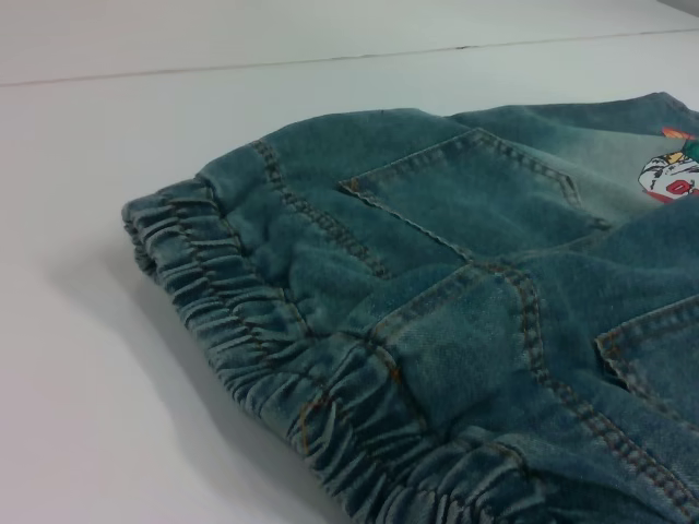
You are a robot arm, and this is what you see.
From this vantage point, how far off is the waist located at x=251, y=328?
Estimated at 28.2 cm.
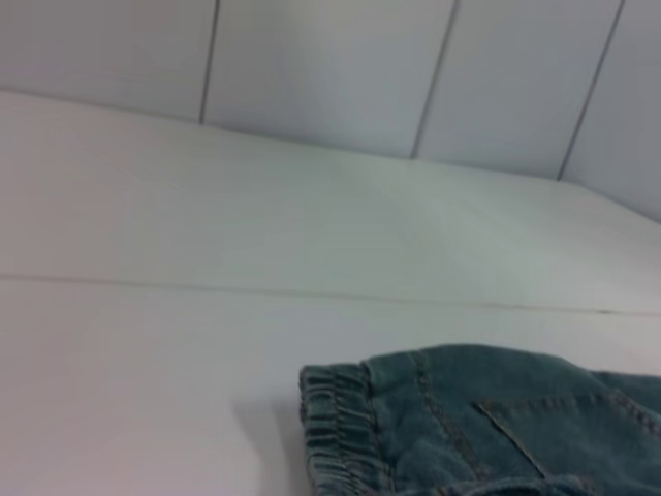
From this vantage point, how far off is the white panelled wall located at x=310, y=61?
Estimated at 99.4 cm.
